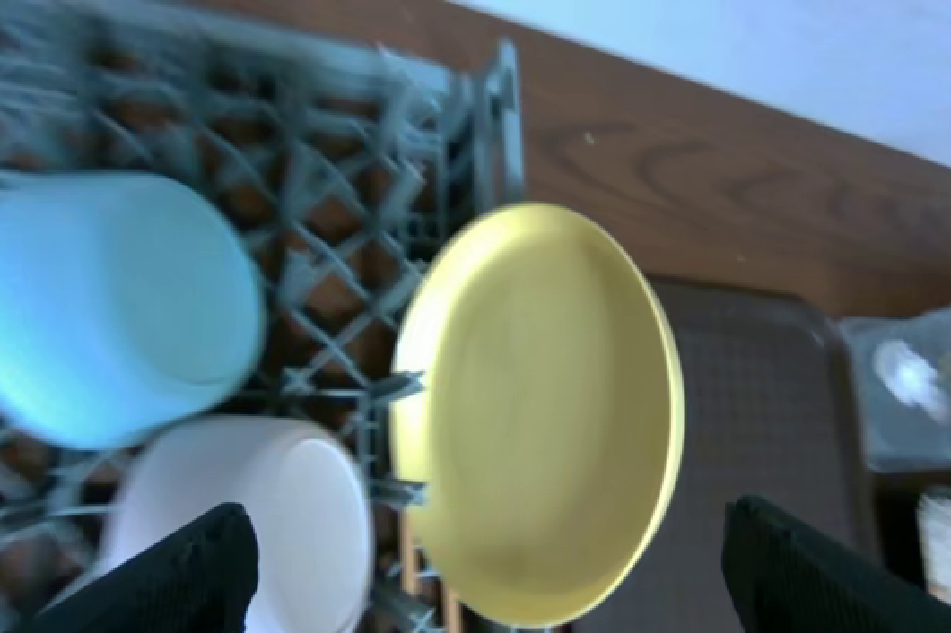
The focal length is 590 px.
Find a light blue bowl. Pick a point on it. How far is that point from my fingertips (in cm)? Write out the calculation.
Where the fingertips would meet: pixel (477, 530), depth ≈ 9.5 cm
Light blue bowl: pixel (101, 332), depth ≈ 20.4 cm
Ahead = object depth − fingertip depth = 20.4 − 9.5 = 10.9 cm
Right of the fingertips ≈ -13.4 cm
Down from the fingertips ≈ -3.1 cm
Straight-line distance = √(ahead² + right² + down²) = √(10.9² + (-13.4)² + (-3.1)²) = 17.5 cm
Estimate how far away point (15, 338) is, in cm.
19.8
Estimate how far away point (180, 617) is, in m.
0.07
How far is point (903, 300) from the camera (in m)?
0.60
